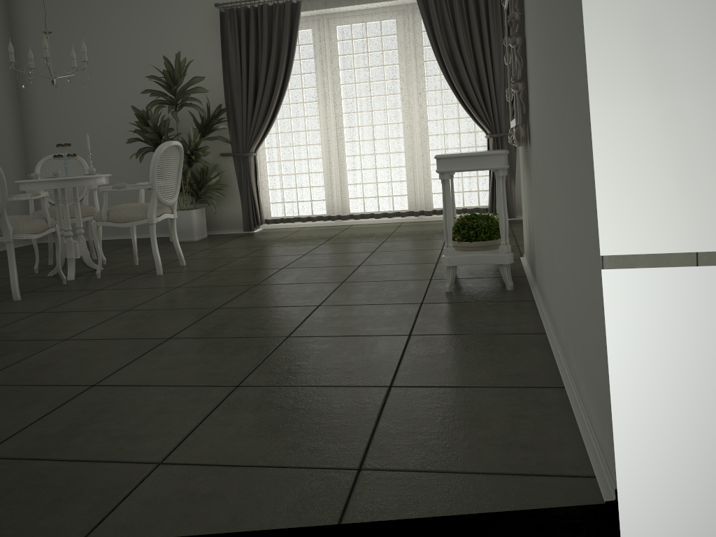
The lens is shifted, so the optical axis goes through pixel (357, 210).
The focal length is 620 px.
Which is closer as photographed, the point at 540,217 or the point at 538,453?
the point at 538,453

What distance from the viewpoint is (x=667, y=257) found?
4299 millimetres

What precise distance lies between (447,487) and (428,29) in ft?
18.6

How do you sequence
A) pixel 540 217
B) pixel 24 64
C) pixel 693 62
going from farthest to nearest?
pixel 24 64, pixel 693 62, pixel 540 217

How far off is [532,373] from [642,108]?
2.71 metres

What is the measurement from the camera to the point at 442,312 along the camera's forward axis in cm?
318

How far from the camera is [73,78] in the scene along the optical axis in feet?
25.2

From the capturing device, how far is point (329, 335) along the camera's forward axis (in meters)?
2.92

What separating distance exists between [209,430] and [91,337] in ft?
4.99

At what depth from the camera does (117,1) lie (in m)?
7.47

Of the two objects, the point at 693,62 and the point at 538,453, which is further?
the point at 693,62

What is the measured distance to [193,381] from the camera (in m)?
2.43

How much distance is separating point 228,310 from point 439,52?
4162 mm

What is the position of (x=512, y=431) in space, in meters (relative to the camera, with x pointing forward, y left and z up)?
(1.81, -0.45, -0.65)

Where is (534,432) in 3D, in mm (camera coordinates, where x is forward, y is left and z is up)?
(1795, -513, -647)

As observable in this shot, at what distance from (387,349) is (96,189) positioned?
4069mm

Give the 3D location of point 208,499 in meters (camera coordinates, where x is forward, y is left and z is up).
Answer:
(1.56, 0.38, -0.73)

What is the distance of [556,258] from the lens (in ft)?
7.97

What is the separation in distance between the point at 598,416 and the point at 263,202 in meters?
6.01

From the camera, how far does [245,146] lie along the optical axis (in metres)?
7.05

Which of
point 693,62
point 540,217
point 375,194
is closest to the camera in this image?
point 540,217

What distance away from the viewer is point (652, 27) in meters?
4.17

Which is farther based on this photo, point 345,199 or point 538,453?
point 345,199
